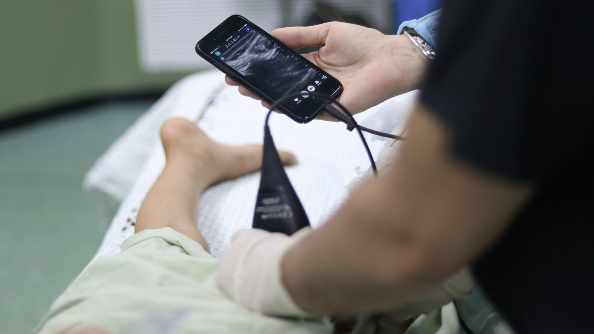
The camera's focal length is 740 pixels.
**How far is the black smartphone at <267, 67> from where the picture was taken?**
26.8 inches

